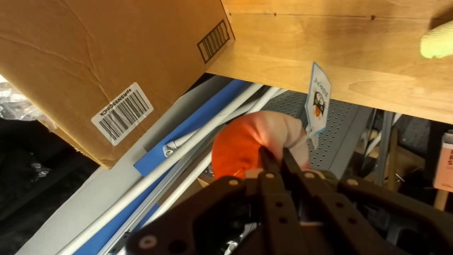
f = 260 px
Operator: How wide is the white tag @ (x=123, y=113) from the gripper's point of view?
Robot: 4.7 centimeters.
